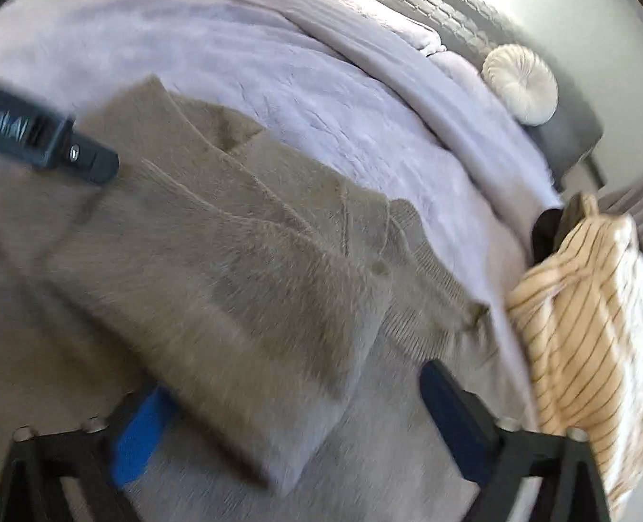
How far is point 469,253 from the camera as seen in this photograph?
0.27 m

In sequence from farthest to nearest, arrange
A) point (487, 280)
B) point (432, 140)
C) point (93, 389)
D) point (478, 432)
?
point (432, 140)
point (487, 280)
point (93, 389)
point (478, 432)

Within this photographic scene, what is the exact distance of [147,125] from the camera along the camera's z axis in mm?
160

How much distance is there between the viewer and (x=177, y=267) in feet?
0.38

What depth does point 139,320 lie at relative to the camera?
0.312 ft

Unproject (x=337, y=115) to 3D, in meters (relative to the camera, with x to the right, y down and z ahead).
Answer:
(0.019, -0.154, 0.283)

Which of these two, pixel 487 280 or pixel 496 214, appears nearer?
pixel 487 280

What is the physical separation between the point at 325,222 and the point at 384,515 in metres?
0.19

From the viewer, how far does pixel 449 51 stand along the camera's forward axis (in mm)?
955

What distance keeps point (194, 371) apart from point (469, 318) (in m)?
0.21

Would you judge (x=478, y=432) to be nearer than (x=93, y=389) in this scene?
Yes

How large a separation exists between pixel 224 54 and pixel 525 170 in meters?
0.57

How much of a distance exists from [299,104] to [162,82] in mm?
133

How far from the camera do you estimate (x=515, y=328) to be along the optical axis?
261 mm

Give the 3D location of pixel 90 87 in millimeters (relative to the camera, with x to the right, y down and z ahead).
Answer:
(-189, -152, 155)

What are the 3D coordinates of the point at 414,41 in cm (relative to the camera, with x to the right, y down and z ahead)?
(36.3, -83.4, 83.8)

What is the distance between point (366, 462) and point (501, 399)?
14.9 cm

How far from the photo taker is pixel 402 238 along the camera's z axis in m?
0.22

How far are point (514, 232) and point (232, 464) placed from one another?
0.47 meters

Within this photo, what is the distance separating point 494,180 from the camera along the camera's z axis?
387mm

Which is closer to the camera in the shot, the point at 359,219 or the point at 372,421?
the point at 372,421

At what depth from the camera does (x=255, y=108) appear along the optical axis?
22.6cm

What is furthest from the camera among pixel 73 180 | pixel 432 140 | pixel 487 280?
pixel 432 140
